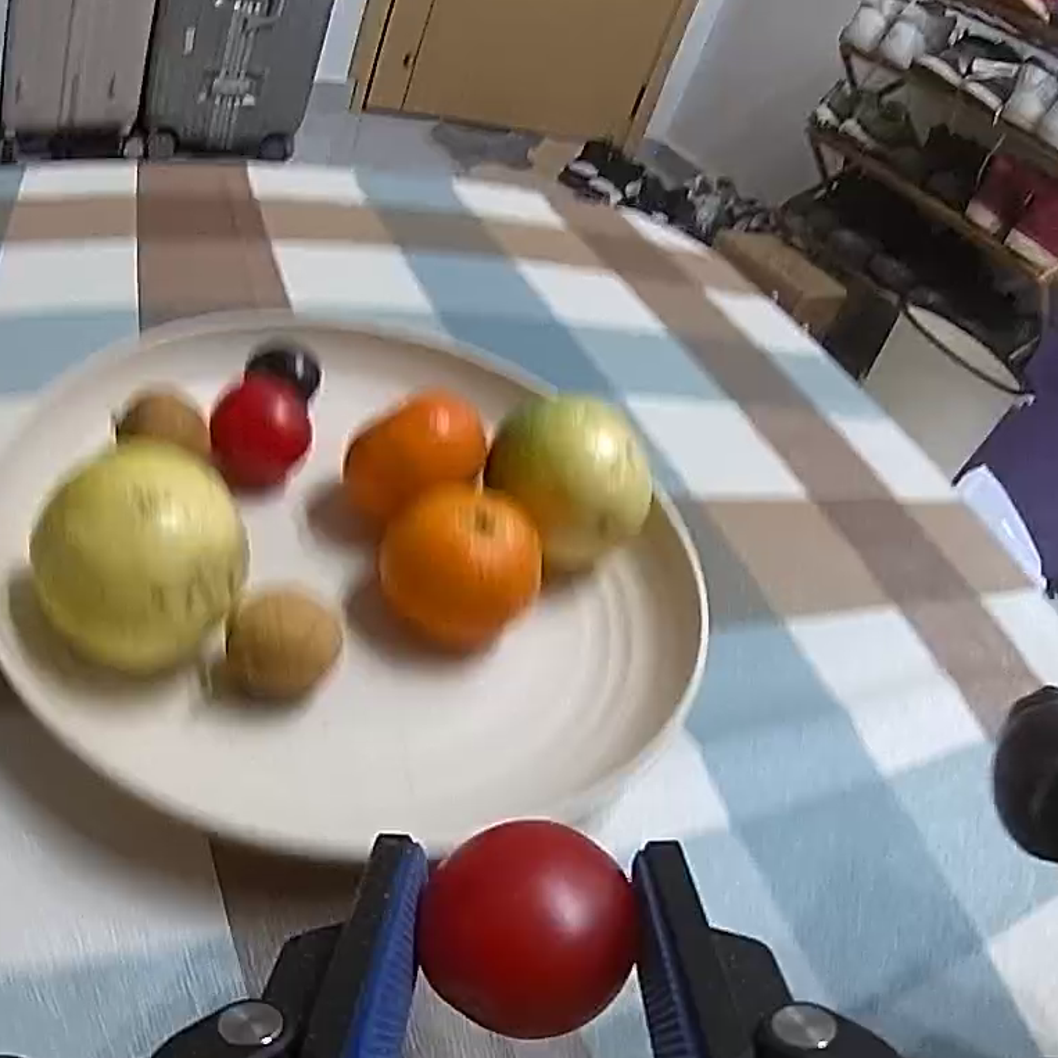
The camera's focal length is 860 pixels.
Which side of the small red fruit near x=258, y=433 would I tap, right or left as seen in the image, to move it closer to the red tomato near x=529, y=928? left
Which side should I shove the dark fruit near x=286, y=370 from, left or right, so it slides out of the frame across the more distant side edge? left
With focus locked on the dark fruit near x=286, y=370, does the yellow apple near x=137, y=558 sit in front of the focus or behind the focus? in front of the focus
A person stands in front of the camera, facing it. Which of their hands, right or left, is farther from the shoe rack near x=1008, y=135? right
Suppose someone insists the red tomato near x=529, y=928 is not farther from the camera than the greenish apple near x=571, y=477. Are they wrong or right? right
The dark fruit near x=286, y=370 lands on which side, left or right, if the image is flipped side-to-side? right
